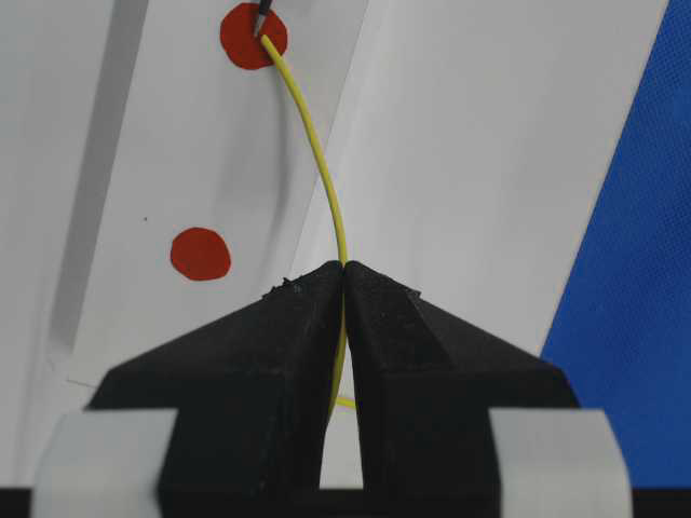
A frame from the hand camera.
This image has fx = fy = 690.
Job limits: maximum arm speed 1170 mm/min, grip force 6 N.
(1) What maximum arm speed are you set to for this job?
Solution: My maximum arm speed for this job is 1170 mm/min.
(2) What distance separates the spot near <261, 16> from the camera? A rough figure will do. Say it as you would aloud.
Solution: seventeen centimetres
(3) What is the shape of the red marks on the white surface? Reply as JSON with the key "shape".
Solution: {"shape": "round"}
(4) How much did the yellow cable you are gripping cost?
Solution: I can't tell from the photo what the yellow cable cost.
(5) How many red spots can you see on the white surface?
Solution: Two red spots
